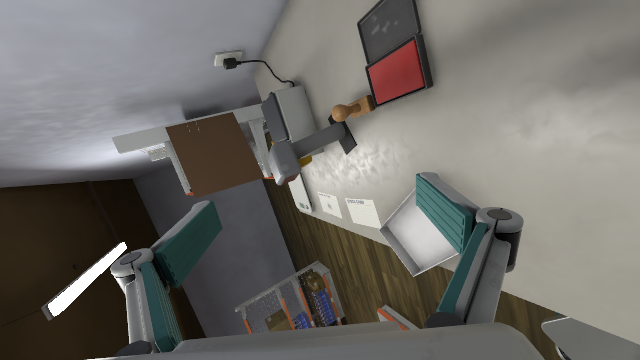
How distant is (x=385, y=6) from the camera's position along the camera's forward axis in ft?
1.143

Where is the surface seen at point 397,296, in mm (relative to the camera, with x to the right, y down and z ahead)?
(783, 1177, 2381)

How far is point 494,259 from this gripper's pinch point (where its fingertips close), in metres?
0.109

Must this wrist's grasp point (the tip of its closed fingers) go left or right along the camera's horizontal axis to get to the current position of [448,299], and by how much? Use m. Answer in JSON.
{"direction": "right", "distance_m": 0.043}

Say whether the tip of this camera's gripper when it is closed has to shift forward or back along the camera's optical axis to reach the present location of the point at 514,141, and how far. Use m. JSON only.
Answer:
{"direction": "forward", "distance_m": 0.100}

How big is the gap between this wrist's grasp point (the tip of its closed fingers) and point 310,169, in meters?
0.643

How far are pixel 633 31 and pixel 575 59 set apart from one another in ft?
0.108

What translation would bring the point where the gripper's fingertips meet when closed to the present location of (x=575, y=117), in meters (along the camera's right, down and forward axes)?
(0.246, -0.075, 0.051)

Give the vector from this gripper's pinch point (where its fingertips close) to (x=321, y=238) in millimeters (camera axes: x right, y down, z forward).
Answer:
(28, 914, 3574)

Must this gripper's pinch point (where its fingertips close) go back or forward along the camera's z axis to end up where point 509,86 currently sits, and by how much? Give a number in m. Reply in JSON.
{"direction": "forward", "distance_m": 0.086}

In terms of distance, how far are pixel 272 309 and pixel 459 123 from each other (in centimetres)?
666.0

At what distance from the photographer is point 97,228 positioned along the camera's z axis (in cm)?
263.4

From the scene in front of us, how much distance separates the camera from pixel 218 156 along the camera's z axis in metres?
1.175

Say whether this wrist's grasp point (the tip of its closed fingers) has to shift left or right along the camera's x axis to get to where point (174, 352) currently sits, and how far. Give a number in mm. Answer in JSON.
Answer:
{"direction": "left", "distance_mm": 27}

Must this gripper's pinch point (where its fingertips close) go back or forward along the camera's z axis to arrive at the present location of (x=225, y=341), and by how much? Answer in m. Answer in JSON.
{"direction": "back", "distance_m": 0.116}

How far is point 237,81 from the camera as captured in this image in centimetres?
102.1

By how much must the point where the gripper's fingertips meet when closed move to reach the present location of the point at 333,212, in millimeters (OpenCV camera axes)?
(48, 91, 601)

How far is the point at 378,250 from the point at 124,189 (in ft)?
13.832

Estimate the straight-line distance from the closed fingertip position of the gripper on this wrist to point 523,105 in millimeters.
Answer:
256

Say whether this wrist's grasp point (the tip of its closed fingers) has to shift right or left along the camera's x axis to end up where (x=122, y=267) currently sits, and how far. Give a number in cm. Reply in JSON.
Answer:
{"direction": "left", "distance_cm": 8.7}
